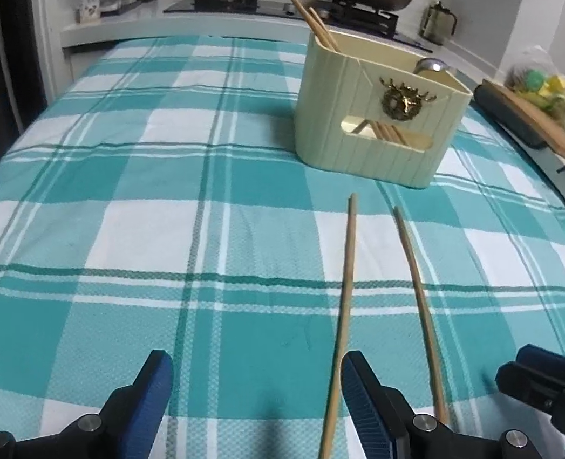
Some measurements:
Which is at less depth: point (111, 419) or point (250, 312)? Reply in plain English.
Point (111, 419) sits closer.

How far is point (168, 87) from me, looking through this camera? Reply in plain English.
The depth is 17.5 inches.

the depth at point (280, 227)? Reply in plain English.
Approximately 10.5 inches.

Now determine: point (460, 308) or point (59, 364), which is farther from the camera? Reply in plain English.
Farther: point (460, 308)

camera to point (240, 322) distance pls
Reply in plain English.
7.9 inches from the camera.

